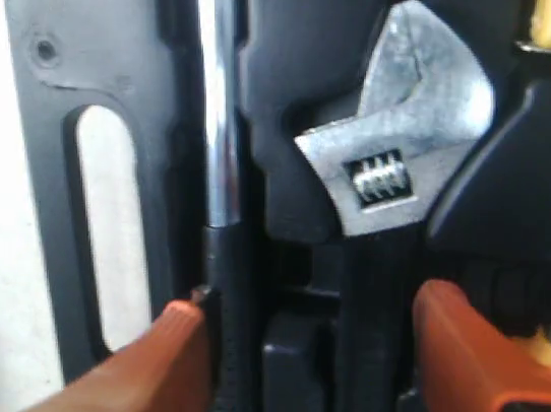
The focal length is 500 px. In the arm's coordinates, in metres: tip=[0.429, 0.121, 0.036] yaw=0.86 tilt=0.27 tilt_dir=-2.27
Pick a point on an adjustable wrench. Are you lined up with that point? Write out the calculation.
Adjustable wrench: pixel (396, 168)
Where the gripper would land: (345, 268)
Error right in the picture ≈ 0.012 m
Error up in the picture ≈ 0.033 m
Picture right, in the arm's axes = (cos(yaw), sin(yaw)) = (cos(0.86), sin(0.86)) = (0.652, 0.758)
Picture up, in the arm's axes = (-sin(yaw), cos(yaw)) = (-0.758, 0.652)
Move = error right × picture right + error up × picture up = 0.012 × (0.652, 0.758) + 0.033 × (-0.758, 0.652) = (-0.017, 0.031) m
Goal = tip + move = (0.429, 0.121) + (-0.017, 0.031) = (0.412, 0.152) m
Length of the move = √((-0.017)² + 0.031²) = 0.035 m
Lined up (within 0.02 m)? 0.035 ≥ 0.02, so no
